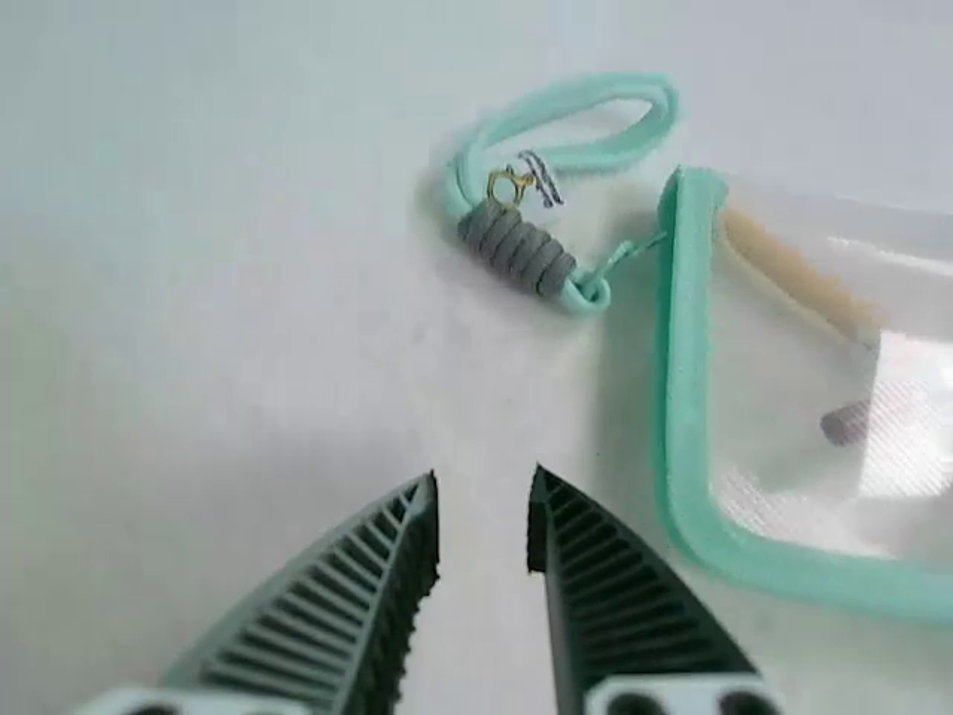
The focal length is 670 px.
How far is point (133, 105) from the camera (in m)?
0.26
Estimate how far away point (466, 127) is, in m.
0.26
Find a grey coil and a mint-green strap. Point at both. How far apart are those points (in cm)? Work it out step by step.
Grey coil: pixel (517, 249), depth ≈ 23.2 cm
Mint-green strap: pixel (584, 294), depth ≈ 23.3 cm
Offset across the image ≈ 2.8 cm
Depth offset = 23.3 − 23.2 = 0.1 cm
Distance = √(offset across the image² + depth offset²) = √(2.8² + 0.1²) = 2.8 cm
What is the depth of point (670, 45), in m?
0.29
